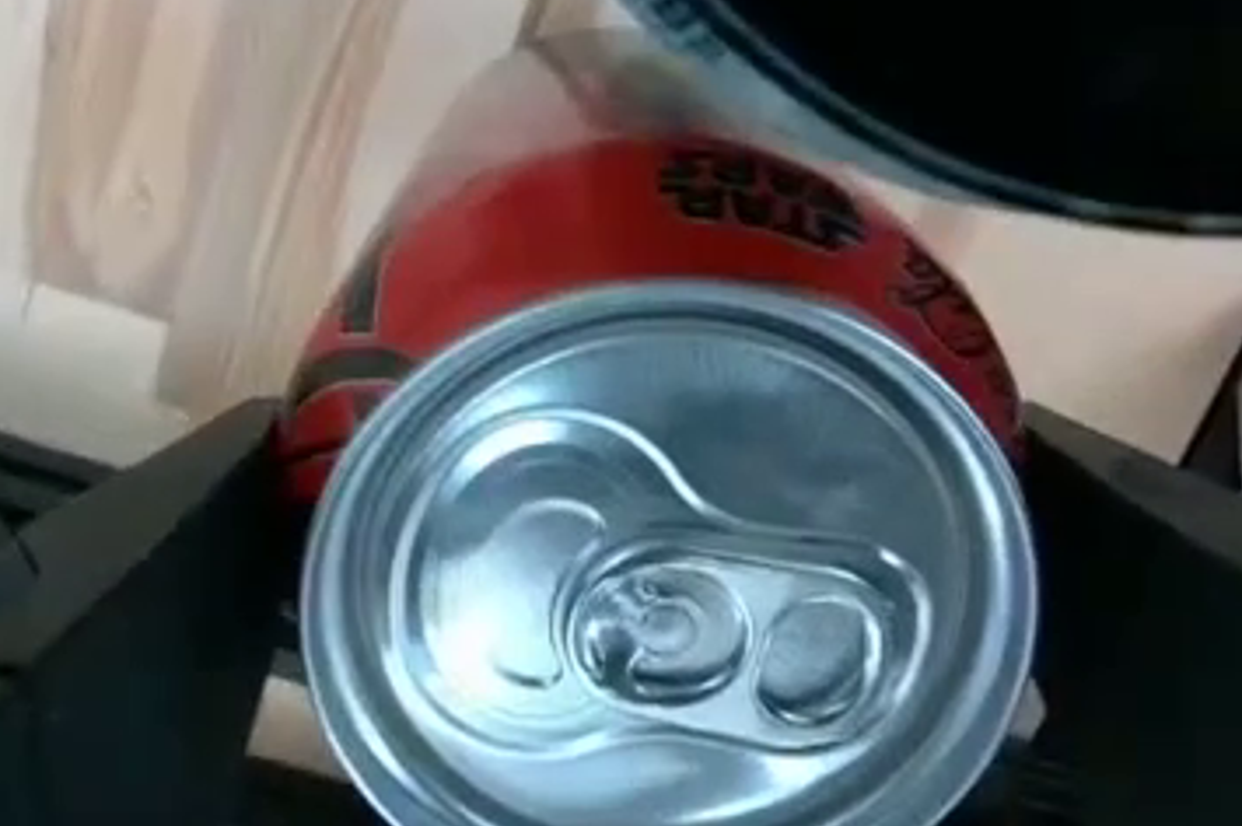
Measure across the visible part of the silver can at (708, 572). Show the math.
True span ~ 5.3 cm
Endpoints: (306, 572), (1033, 572)
Span in the image = 1033 - 306 = 727 px
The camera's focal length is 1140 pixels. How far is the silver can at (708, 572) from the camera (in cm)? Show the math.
Distance from the camera = focal length * true span / span in the image = 1140 * 5.3 / 727 = 8.3 cm
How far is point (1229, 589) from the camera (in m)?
0.069
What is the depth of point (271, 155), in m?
0.201
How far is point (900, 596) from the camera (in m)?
0.082
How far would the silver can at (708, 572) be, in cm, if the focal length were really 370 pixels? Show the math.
Distance from the camera = focal length * true span / span in the image = 370 * 5.3 / 727 = 2.7 cm
